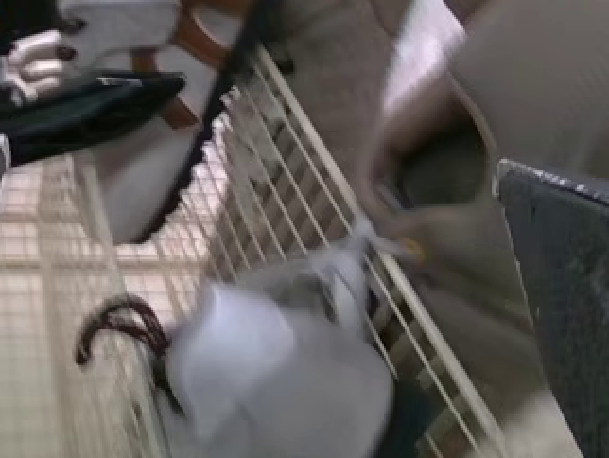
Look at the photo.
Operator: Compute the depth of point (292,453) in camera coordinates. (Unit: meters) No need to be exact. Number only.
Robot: 0.19
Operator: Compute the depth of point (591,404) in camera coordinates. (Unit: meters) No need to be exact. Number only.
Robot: 0.09
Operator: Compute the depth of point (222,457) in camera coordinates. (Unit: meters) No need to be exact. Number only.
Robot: 0.19
